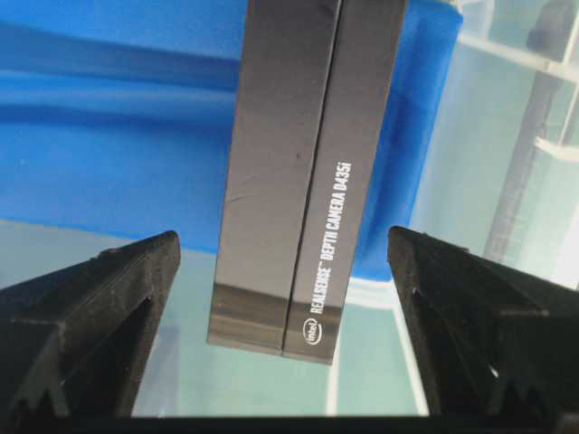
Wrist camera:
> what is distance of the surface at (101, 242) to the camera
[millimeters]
Depth: 335 millimeters.
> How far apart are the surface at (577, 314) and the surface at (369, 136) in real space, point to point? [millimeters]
approx 125 millimeters
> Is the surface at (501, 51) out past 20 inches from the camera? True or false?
false
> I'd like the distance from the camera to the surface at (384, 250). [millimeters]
I'd estimate 312 millimeters.
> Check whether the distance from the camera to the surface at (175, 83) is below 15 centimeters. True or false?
false
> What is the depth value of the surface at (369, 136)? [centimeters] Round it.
About 21 centimeters.
